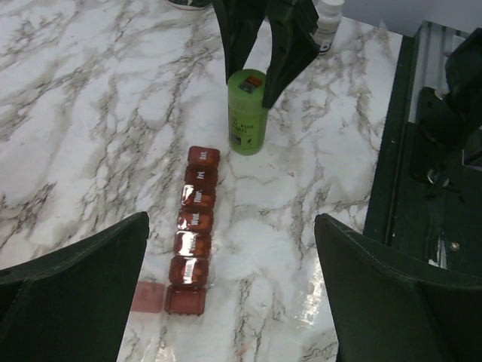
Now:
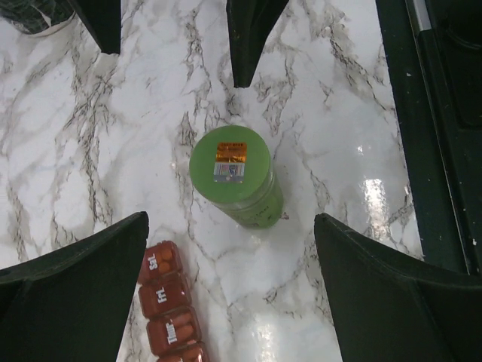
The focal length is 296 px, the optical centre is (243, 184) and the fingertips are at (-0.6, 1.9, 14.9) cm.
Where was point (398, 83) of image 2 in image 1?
[386, 142]
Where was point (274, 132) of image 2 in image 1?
[304, 130]
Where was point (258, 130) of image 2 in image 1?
[295, 125]
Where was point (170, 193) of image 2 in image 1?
[224, 131]
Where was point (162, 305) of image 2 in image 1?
[199, 179]
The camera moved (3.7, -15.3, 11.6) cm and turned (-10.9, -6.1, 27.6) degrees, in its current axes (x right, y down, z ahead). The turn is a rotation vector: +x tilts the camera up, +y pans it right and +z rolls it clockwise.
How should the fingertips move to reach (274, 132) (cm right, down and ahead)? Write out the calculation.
Same point in image 1: (304, 130)
Lens distortion: small
Corrected for the turn = (304, 130) rotated by (10.9, 6.1, -27.6) degrees = (292, 36)
Parallax in y = 36 − 132 = -96 px
Pixels from centre = 36 − 184 = -148 px
Depth = (focal length × move down − pixels from centre × move ahead) ÷ parallax = (296 × (-15.3) − (-148) × 11.6) ÷ (-96) = (-4528.8 − (-1716.8)) ÷ (-96) = -2812 ÷ (-96) = 29.3 cm
Right of the camera = (x − centre x) × depth ÷ focal length = (274 − 243) × 29.3 ÷ 296 = 3.1 cm
Down from the camera = (y − centre y) × depth ÷ focal length = (132 − 184) × 29.3 ÷ 296 = -5.1 cm
Offset = (right, down, depth) − fingertips = (3.1, -5.1, 29.3) − (-0.6, 1.9, 14.9) = (3.7, -7.0, 14.4) cm
Would the fingertips close on that exact spot? no
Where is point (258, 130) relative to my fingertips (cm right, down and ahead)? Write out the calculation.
Same point in image 1: (295, 125)
Lens distortion: small
Corrected for the turn = (295, 125) rotated by (10.9, 6.1, -27.6) degrees = (281, 36)
Parallax in y = 36 − 130 = -94 px
Pixels from centre = 36 − 184 = -148 px
Depth = (focal length × move down − pixels from centre × move ahead) ÷ parallax = (296 × (-15.3) − (-148) × 11.6) ÷ (-94) = (-4528.8 − (-1716.8)) ÷ (-94) = -2812 ÷ (-94) = 29.9 cm
Right of the camera = (x − centre x) × depth ÷ focal length = (258 − 243) × 29.9 ÷ 296 = 1.5 cm
Down from the camera = (y − centre y) × depth ÷ focal length = (130 − 184) × 29.9 ÷ 296 = -5.5 cm
Offset = (right, down, depth) − fingertips = (1.5, -5.5, 29.9) − (-0.6, 1.9, 14.9) = (2.1, -7.4, 15.0) cm
Would the fingertips close on that exact spot? no
